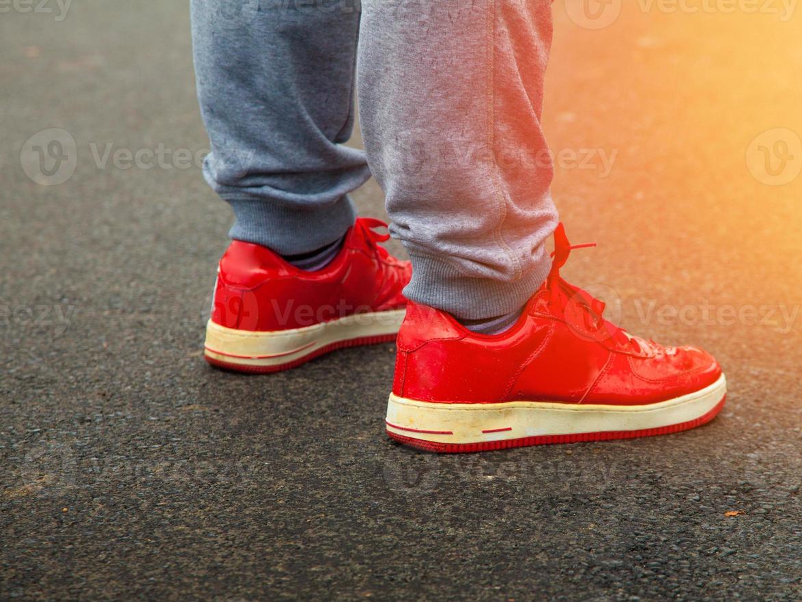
> Depth estimate for the elastic pant cuff at (290, 225), please.
It's roughly 1.38 meters from the lens.
> What is the longest measurement of the red patent leather sneaker at (542, 378)?
Best guess, 0.28 meters.
> Depth reading at the white rubber sole at (542, 419)?
About 1.27 meters from the camera.
